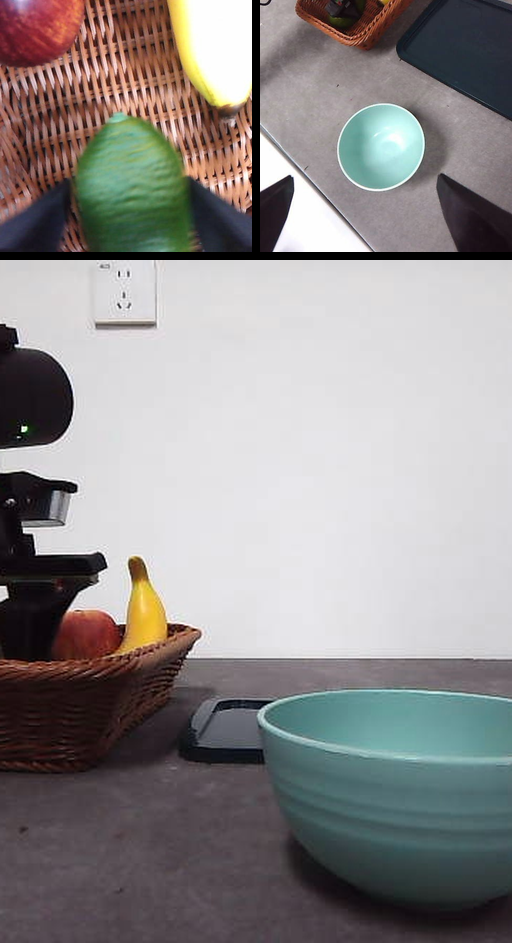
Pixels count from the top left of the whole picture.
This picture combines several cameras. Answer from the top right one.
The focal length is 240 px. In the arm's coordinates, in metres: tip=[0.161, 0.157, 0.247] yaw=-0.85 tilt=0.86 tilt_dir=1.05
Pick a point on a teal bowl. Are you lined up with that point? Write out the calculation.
Teal bowl: at (381, 146)
Going straight down, the gripper lands at: (425, 214)
Error right in the image ≈ -0.055 m
Error up in the image ≈ 0.098 m
Image right, in the arm's axes = (cos(yaw), sin(yaw)) = (cos(-0.85), sin(-0.85)) = (0.660, -0.751)
Image up, in the arm's axes = (-sin(yaw), cos(yaw)) = (0.751, 0.660)
Move = error right * image right + error up * image up = -0.055 * (0.660, -0.751) + 0.098 * (0.751, 0.660) = (0.037, 0.106) m
Goal = tip + move = (0.161, 0.157) + (0.037, 0.106) = (0.198, 0.263) m
Length of the move = sqrt(0.037^2 + 0.106^2) = 0.112 m
Lined up (within 0.02 m)? 0.112 >= 0.02, so no
